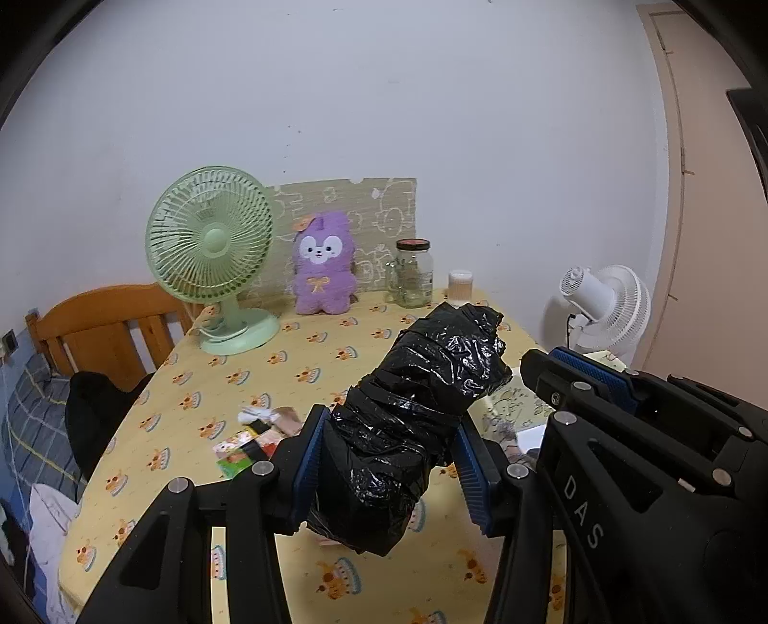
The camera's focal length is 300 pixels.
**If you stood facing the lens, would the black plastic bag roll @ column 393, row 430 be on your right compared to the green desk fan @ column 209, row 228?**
No.

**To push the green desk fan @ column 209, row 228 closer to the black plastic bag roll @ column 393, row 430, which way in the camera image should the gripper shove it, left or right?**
Right.

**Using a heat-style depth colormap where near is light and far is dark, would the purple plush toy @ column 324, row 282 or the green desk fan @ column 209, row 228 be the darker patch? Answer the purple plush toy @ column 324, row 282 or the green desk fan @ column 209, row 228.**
The purple plush toy.

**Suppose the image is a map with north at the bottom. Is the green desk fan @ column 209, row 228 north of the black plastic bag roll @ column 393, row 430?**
No.

